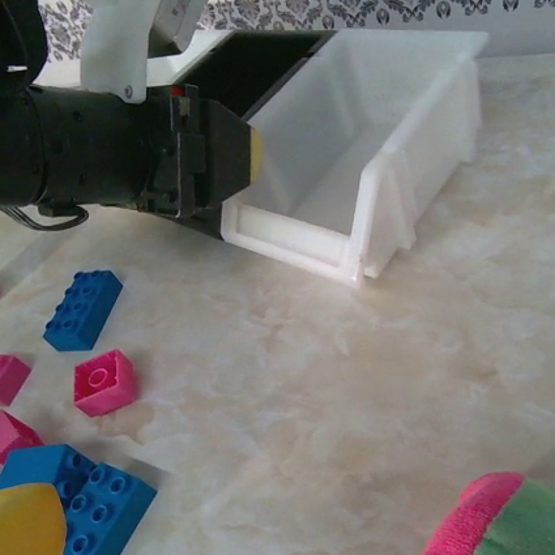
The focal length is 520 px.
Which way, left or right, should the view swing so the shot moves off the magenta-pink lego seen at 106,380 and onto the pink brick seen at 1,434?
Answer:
left
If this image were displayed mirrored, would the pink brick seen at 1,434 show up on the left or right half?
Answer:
right
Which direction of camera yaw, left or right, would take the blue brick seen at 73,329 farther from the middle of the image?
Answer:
right
